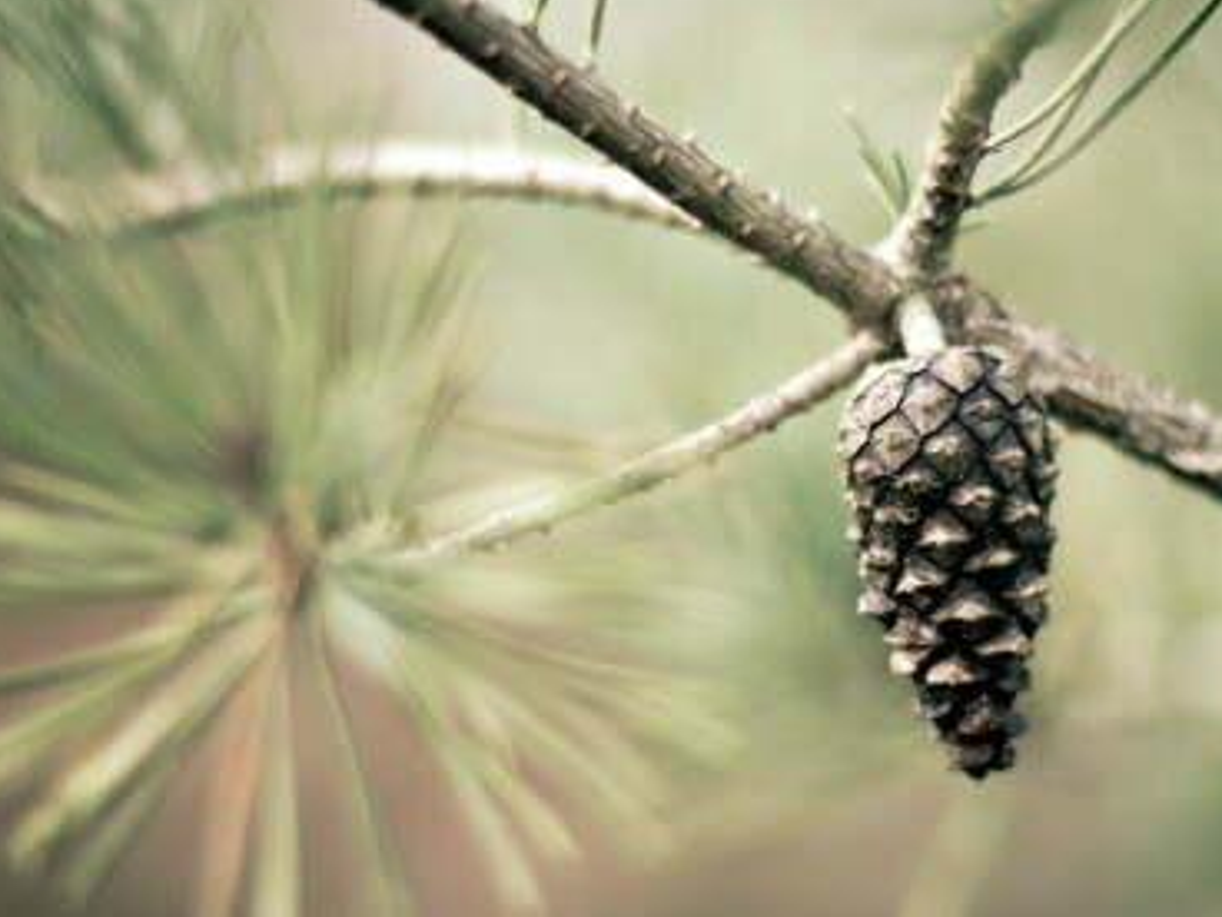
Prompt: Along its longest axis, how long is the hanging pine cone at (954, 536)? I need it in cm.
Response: 4.8

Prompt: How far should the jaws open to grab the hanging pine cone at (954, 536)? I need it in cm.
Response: 2.2

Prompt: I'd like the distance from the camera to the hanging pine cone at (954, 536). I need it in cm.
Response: 22.4

